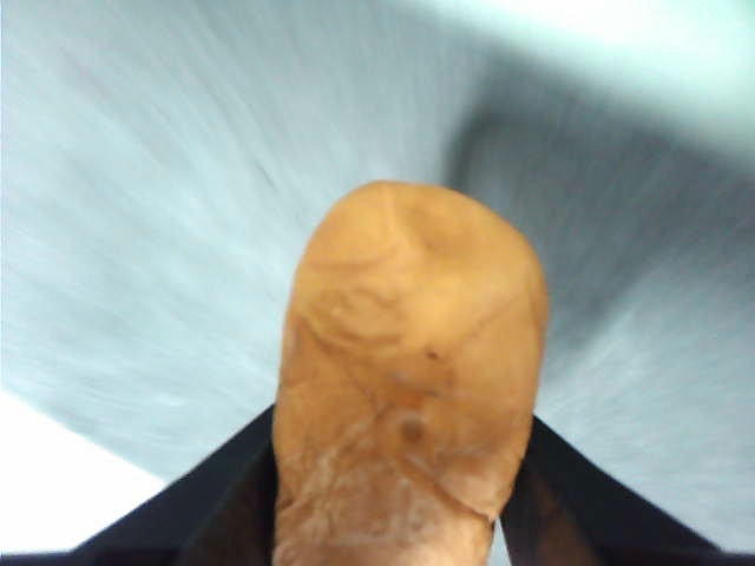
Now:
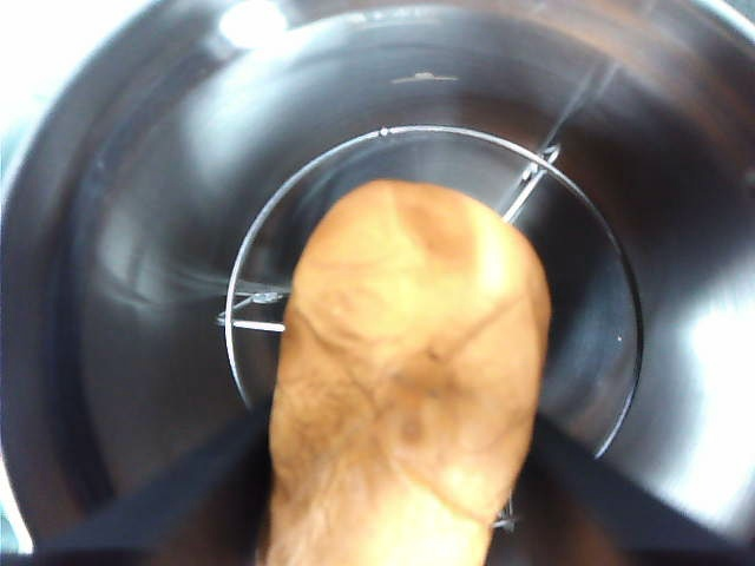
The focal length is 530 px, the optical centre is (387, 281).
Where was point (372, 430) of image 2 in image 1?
moved
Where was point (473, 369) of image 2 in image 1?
moved
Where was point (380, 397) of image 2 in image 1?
moved
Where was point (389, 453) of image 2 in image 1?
moved
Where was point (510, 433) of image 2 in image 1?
moved
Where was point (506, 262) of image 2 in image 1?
moved
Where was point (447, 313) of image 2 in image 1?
moved
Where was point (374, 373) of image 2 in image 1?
moved
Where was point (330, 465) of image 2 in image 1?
moved
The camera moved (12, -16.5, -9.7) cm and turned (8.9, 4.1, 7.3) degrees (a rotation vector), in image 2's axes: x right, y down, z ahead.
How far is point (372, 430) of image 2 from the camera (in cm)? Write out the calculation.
Match in image 1: it moved, so can't triangulate
Depth by eye ~ 8.8 cm
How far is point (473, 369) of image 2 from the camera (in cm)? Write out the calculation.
Match in image 1: it moved, so can't triangulate
Depth by eye ~ 9.0 cm
